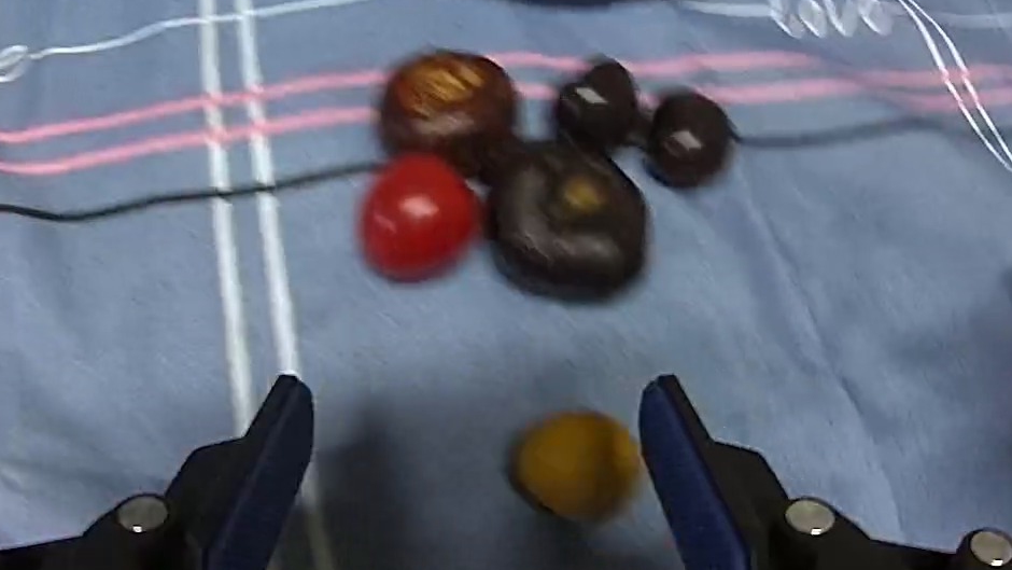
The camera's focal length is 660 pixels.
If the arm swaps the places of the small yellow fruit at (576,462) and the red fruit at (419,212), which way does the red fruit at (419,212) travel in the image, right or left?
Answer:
right
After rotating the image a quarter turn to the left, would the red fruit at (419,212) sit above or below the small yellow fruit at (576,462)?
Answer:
below
